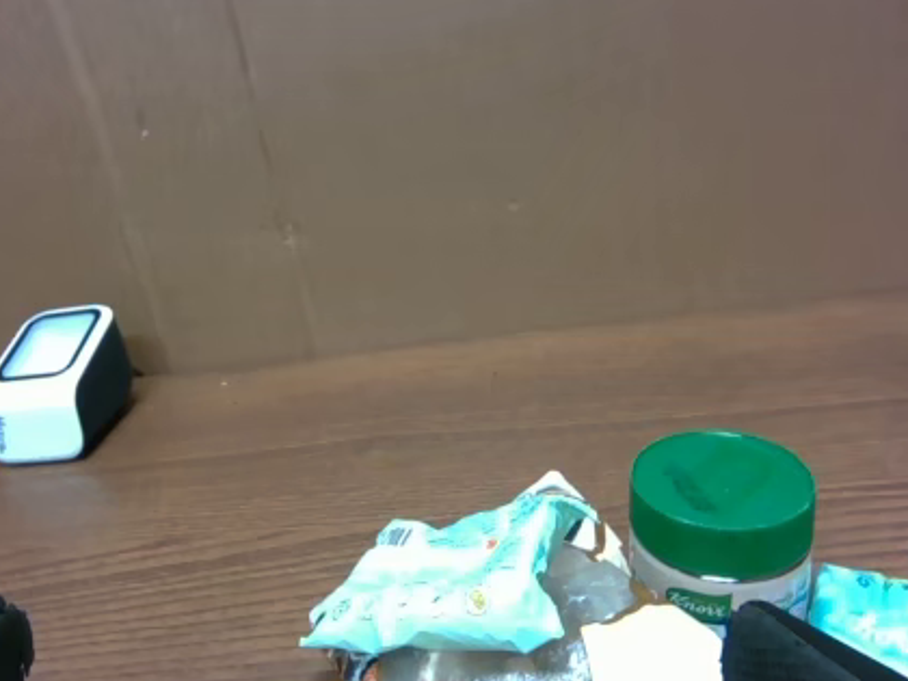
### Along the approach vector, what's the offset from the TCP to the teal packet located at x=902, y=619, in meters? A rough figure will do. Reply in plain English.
The along-axis distance from the fingertips to the teal packet located at x=902, y=619 works out to 0.13m.

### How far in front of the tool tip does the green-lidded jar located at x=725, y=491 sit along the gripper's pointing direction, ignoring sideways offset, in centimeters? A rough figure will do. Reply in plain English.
Counting only the direction the gripper points, the green-lidded jar located at x=725, y=491 is ahead of the jaw tips by 15cm.

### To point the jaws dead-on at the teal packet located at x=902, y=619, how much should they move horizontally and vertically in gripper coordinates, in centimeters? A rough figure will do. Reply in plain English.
To center the teal packet located at x=902, y=619 on the tool axis, the gripper moves 19cm right and 12cm down.

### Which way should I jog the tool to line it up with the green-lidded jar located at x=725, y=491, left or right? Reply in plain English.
Measured against the claw, the green-lidded jar located at x=725, y=491 lies right.

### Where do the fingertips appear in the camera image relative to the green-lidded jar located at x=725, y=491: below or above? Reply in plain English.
The fingertips appear below the green-lidded jar located at x=725, y=491 in the camera image.

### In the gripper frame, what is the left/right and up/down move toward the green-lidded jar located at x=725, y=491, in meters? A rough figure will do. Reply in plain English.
The in-plane displacement from the gripper axis to the green-lidded jar located at x=725, y=491 amounts to 0.12m right and 0.07m down.

